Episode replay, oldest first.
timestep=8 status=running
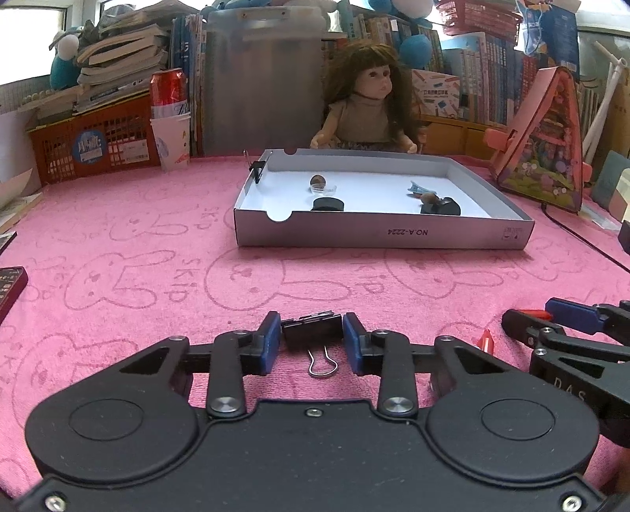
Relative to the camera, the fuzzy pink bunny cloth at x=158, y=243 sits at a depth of 26 cm.
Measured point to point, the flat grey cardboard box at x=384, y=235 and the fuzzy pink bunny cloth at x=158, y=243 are 21 cm apart.
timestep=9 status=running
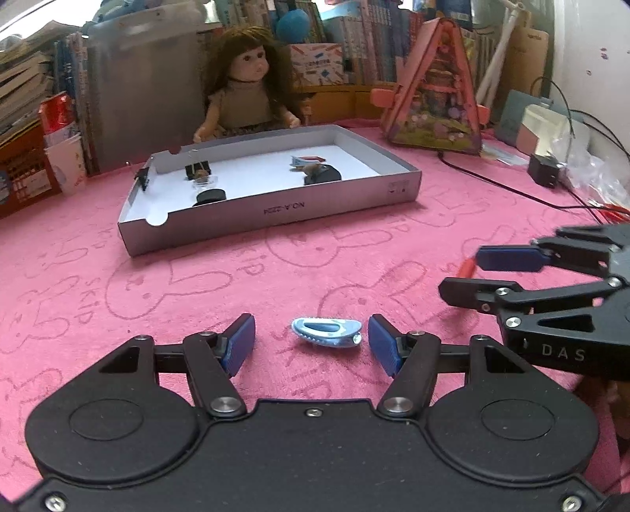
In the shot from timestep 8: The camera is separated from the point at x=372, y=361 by 10 cm.
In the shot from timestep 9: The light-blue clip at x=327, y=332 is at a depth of 15 cm.
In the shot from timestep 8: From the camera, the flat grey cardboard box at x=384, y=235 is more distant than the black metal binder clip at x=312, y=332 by 10 cm.
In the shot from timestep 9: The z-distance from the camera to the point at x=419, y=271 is 22 cm.
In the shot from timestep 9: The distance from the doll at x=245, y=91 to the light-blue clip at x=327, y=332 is 44 cm.
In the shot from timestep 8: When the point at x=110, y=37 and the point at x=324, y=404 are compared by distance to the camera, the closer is the point at x=324, y=404.
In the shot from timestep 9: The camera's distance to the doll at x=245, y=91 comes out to 44 cm.
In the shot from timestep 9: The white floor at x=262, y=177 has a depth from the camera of 36 cm.
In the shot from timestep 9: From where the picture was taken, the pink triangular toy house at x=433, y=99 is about 44 cm away.
